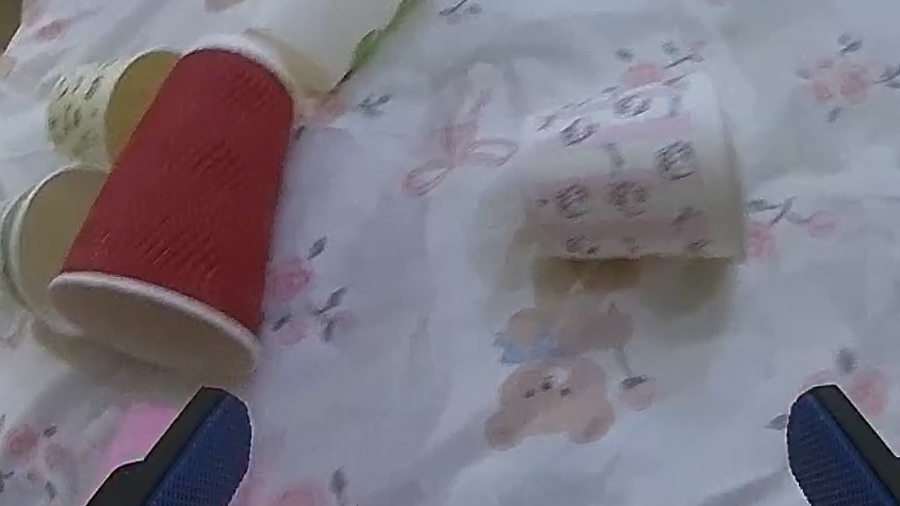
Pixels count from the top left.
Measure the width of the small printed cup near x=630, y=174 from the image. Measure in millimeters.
69 mm.
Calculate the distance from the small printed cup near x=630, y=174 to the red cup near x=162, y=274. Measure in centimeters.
15.4 cm.
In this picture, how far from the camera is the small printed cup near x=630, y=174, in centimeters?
20.3 cm.
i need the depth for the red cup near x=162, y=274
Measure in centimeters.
19.1 cm.
